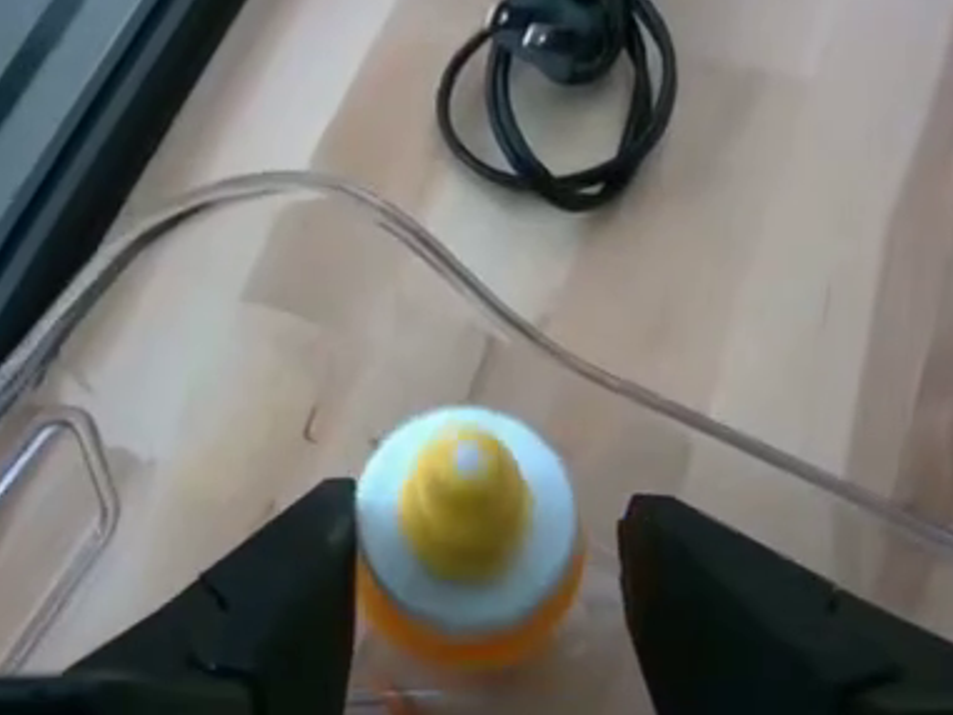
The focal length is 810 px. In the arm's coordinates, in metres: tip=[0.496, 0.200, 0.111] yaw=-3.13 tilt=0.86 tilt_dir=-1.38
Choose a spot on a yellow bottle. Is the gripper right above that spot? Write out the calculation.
Yellow bottle: at (471, 566)
Where the gripper would land: (499, 519)
Offset right in the picture ≈ -0.004 m
Offset up in the picture ≈ -0.007 m
Picture right, in the arm's axes = (cos(yaw), sin(yaw)) = (cos(-3.13), sin(-3.13)) = (-1.000, -0.012)
Picture up, in the arm's axes = (-sin(yaw), cos(yaw)) = (0.012, -1.000)
Move = offset right * picture right + offset up * picture up = -0.004 * (-1.000, -0.012) + (-0.007) * (0.012, -1.000) = (0.004, 0.007) m
Goal = tip + move = (0.496, 0.200) + (0.004, 0.007) = (0.500, 0.207) m
Distance to move = sqrt(0.004^2 + 0.007^2) = 0.008 m
Lined up (within 0.02 m)? 0.008 < 0.02, so yes
